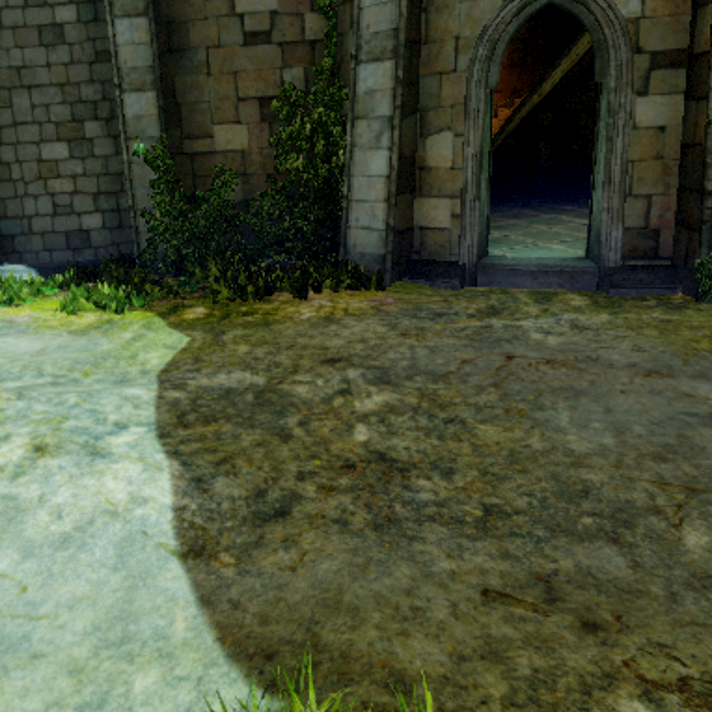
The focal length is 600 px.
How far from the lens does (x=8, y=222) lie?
32.2 feet

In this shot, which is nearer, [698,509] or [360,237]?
[698,509]

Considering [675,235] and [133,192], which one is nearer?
[675,235]

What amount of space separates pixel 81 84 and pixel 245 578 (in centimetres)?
946

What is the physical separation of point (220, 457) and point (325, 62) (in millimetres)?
7960

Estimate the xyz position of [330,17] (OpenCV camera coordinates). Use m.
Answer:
(-0.44, -5.68, 9.51)

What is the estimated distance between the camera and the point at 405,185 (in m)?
8.92

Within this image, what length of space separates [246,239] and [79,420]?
6676 mm

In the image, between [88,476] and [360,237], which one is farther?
[360,237]

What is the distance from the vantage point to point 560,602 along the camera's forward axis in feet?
10.3

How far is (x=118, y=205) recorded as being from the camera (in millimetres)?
9990

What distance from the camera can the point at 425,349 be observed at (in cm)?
644

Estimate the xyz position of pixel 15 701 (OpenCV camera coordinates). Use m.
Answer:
(-1.41, 1.41, 2.43)

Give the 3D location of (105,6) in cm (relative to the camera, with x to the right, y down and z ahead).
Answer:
(-401, -560, 861)

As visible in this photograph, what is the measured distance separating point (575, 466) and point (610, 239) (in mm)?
5135

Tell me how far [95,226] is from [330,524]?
28.0 ft

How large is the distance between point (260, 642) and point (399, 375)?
129 inches

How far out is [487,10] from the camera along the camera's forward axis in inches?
313

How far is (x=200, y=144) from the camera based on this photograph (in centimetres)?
991

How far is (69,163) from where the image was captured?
969 cm

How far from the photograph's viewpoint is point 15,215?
981cm

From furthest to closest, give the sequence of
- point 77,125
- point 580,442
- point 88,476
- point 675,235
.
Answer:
1. point 77,125
2. point 675,235
3. point 580,442
4. point 88,476

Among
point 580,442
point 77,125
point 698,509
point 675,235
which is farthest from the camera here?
point 77,125
